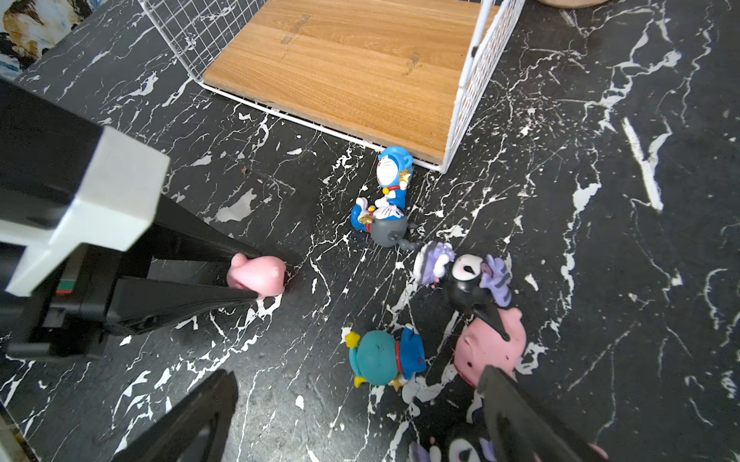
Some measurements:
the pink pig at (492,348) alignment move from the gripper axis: 76 millimetres to the right, then 33 millimetres down.
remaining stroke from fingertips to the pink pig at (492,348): 43 millimetres.
